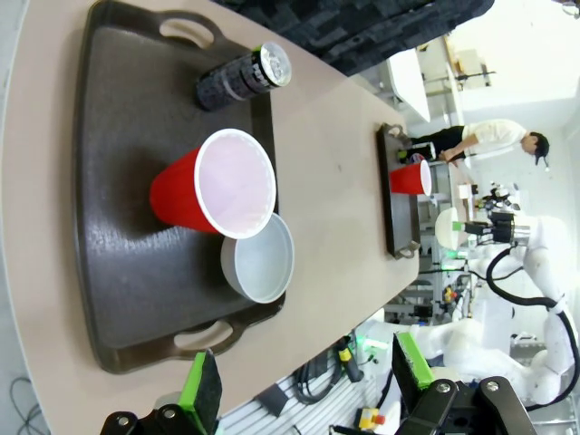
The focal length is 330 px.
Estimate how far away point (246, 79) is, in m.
0.363
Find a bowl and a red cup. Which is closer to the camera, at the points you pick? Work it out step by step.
Bowl: pixel (258, 258), depth ≈ 44.6 cm
Red cup: pixel (213, 194), depth ≈ 34.9 cm
Depths: 34.9 < 44.6
Answer: red cup
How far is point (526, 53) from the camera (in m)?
2.934
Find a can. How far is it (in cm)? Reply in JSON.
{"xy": [243, 76], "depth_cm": 36.2}
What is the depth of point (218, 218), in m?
0.332
